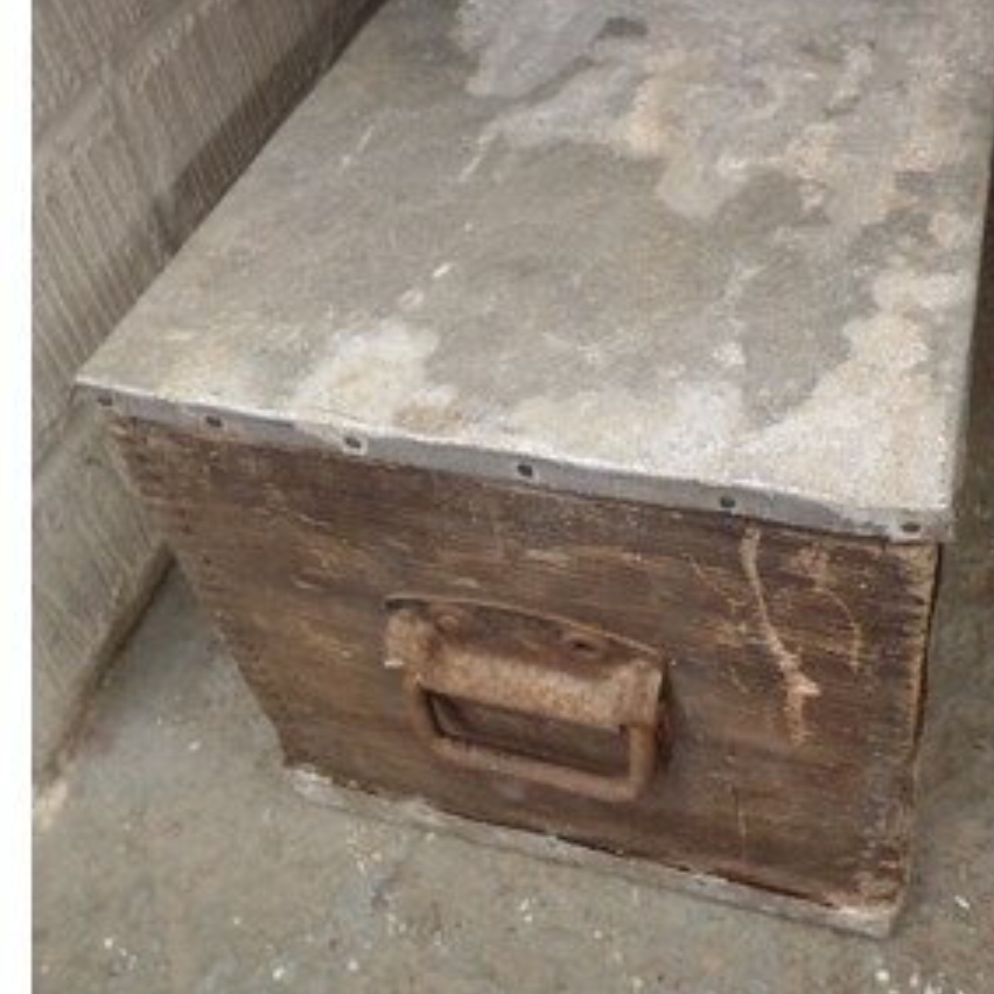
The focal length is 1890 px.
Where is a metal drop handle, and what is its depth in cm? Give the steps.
Position in the image: (526, 687)
Endpoints: (386, 638), (659, 736)
Span in the image = sqrt((659 - 386)^2 + (736 - 638)^2) = 290 px
Physical span: about 13.7 cm
Distance from the camera = focal length * physical span / span in the image = 1890 * 13.7 / 290 = 89.3 cm
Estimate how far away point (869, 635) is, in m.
0.826
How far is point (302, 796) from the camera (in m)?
1.074
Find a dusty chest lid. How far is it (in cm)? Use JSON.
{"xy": [656, 131], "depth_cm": 95.5}
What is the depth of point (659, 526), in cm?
81.3
